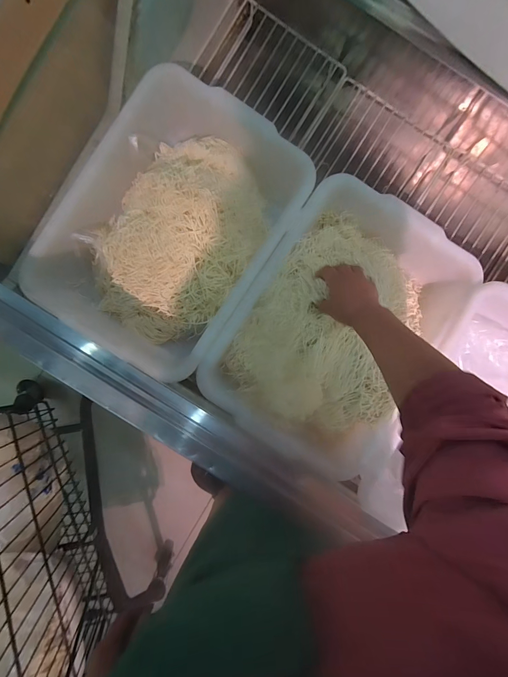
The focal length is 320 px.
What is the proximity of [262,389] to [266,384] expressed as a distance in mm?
14

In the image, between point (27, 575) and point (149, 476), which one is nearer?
point (27, 575)

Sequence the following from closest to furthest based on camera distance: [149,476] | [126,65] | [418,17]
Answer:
[418,17] → [126,65] → [149,476]

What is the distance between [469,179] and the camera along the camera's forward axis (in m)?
0.770

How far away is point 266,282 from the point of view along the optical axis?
60.7cm

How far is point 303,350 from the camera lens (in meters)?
0.568

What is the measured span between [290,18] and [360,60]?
19.2cm

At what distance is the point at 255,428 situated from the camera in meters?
0.587

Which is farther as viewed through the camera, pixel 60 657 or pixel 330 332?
pixel 60 657

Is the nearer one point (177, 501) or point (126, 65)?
point (126, 65)

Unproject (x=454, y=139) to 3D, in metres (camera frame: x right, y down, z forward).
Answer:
(0.491, -0.487, 0.775)

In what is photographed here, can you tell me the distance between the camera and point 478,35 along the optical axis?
0.417m

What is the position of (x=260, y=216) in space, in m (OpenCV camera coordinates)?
(0.014, -0.264, 0.681)

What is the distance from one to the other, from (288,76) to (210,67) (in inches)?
7.04

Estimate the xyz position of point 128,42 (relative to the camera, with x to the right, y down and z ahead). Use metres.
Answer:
(-0.224, -0.531, 0.566)

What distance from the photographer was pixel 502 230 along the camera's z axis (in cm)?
77.9

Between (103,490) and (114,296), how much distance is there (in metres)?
0.896

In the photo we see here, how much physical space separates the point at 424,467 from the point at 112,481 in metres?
1.252

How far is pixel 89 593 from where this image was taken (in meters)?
0.764

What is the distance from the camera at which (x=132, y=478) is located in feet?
4.084

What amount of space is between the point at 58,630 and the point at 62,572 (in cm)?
9.8

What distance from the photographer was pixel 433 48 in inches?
18.48

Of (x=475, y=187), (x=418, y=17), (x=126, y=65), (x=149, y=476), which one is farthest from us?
(x=149, y=476)
